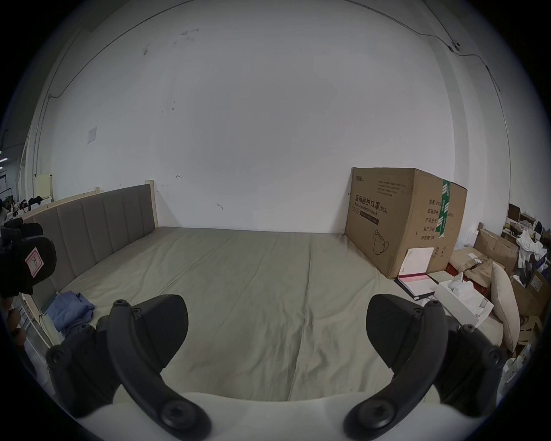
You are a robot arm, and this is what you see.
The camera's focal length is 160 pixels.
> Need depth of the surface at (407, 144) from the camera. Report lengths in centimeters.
95.3 centimeters
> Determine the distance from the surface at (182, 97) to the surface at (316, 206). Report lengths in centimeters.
131.8 centimeters
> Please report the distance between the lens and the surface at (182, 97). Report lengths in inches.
34.2 inches
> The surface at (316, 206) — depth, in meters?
1.120 meters
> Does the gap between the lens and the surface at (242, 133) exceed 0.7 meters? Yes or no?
Yes
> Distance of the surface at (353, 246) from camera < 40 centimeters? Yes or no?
No
